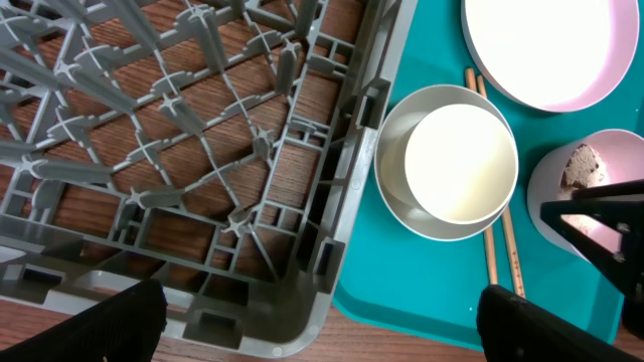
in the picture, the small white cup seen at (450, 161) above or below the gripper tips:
above
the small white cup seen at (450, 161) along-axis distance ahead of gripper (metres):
0.122
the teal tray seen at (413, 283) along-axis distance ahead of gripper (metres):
0.152
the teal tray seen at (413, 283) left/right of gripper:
right
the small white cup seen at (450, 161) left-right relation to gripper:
right
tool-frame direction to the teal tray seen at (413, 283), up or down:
down
